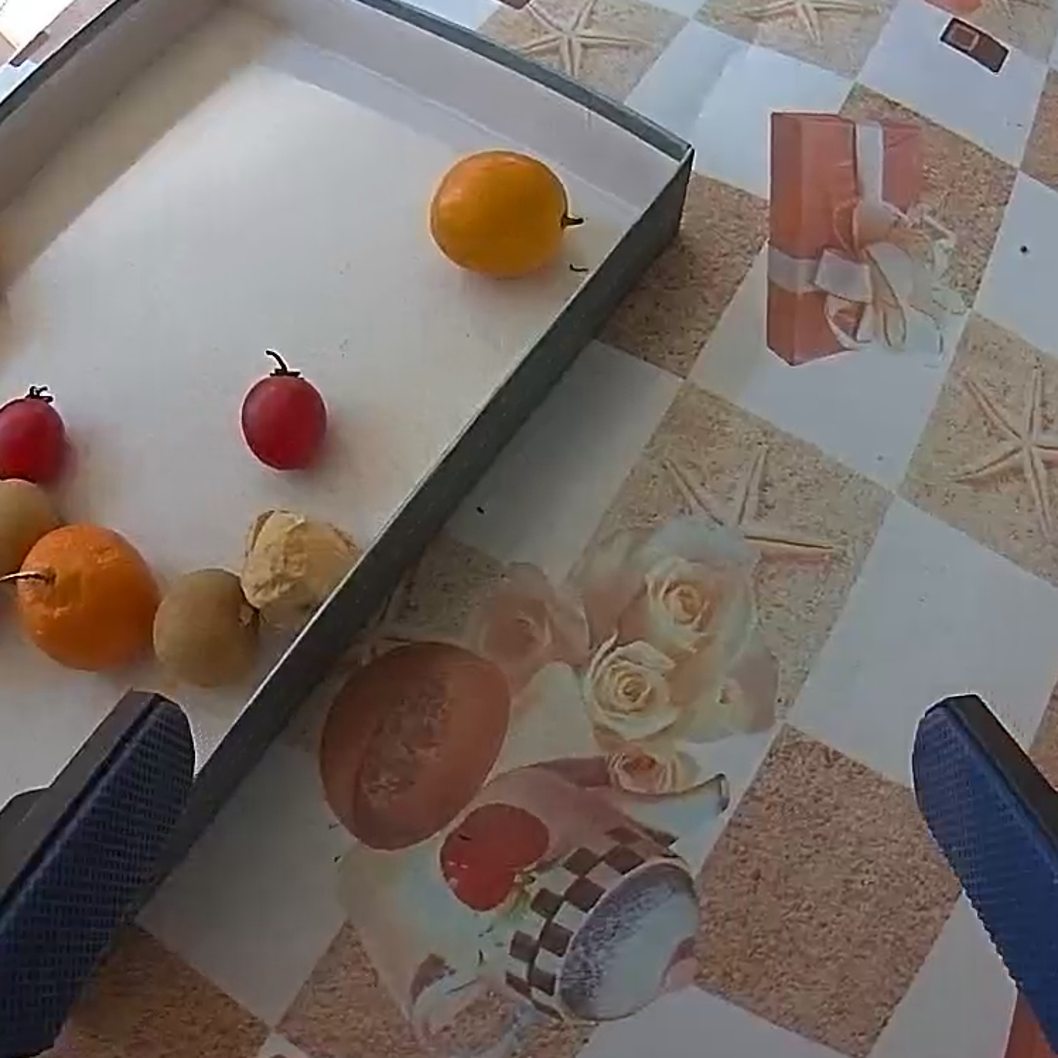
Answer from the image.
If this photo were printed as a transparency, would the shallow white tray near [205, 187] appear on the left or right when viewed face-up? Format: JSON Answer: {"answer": "left"}
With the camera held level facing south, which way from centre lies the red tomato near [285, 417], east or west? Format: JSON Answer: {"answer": "east"}
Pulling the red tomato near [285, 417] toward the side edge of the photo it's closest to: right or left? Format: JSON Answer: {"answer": "left"}
